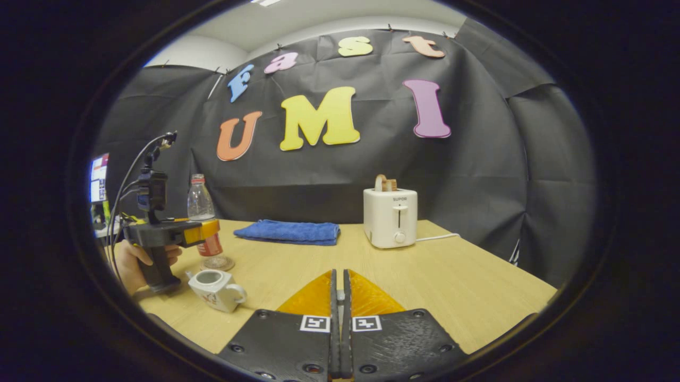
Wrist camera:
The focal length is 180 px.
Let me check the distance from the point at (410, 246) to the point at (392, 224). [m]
~0.099 metres.
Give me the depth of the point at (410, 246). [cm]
~44.8 centimetres.
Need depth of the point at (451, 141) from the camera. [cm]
~54.7 centimetres.
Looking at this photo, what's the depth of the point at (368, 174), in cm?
~66.3 centimetres.
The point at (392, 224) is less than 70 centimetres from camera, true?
Yes.
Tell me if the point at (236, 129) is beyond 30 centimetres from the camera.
Yes.
